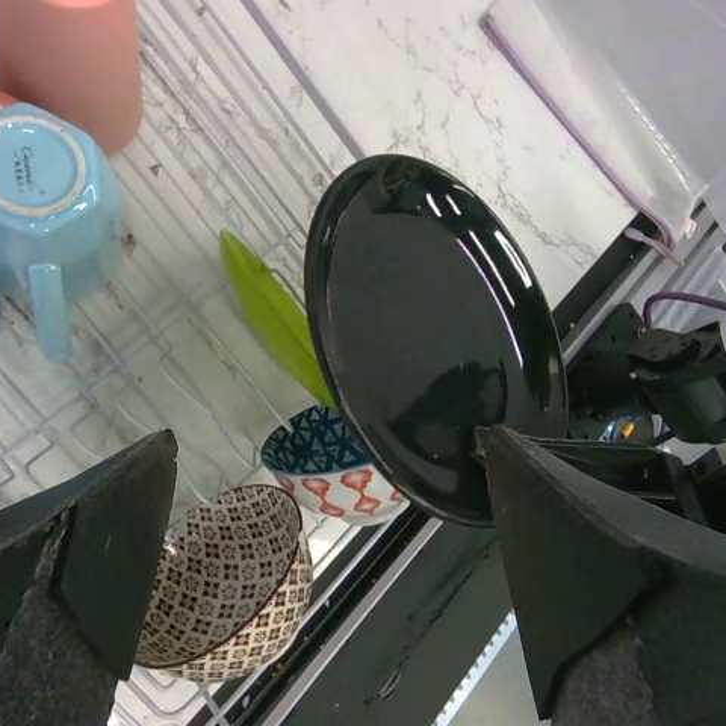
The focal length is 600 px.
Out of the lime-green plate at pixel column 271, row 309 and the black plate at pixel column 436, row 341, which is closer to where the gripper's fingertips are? The black plate
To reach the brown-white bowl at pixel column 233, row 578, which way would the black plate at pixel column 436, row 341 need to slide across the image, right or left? Left
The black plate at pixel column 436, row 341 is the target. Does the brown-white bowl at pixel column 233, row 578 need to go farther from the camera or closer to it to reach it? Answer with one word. Closer
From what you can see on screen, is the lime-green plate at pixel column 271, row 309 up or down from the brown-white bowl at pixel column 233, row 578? Up
